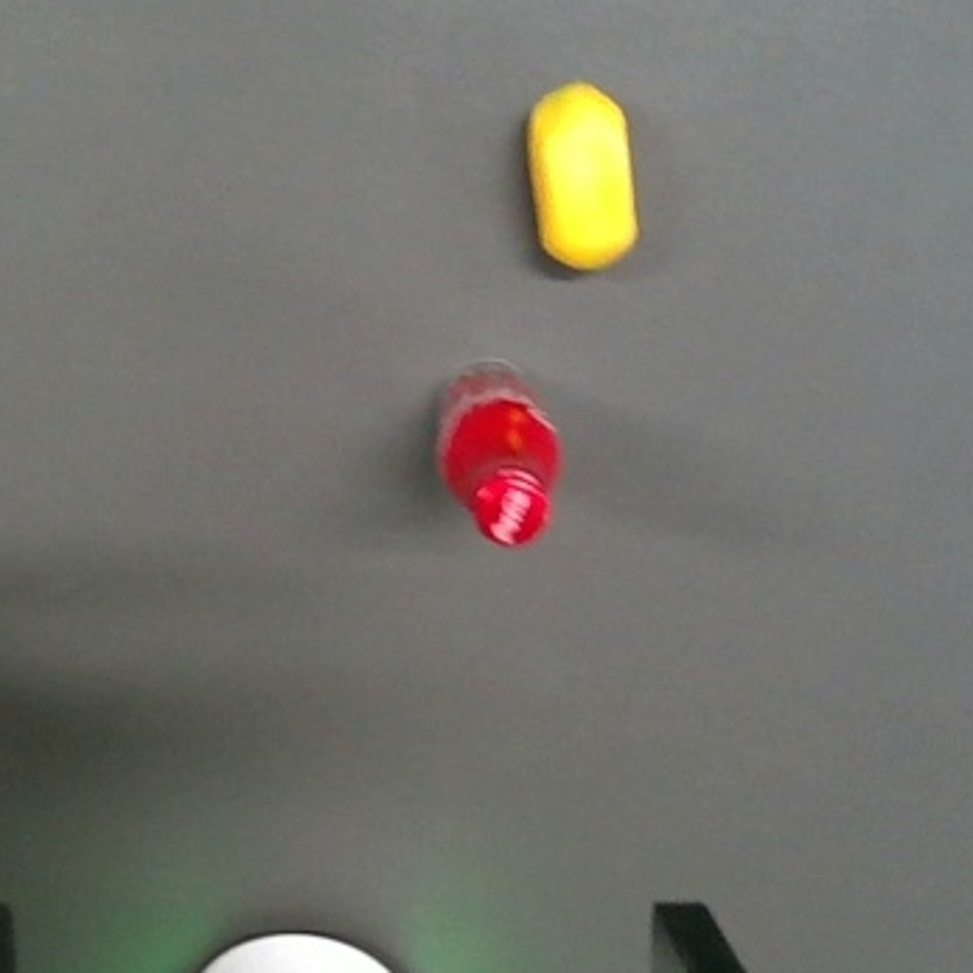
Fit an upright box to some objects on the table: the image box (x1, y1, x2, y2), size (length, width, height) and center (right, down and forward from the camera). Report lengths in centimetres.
- red bottle: [437, 362, 561, 547], [4.6, 4.3, 18.5], [0.2, -2.5, 48.1] cm

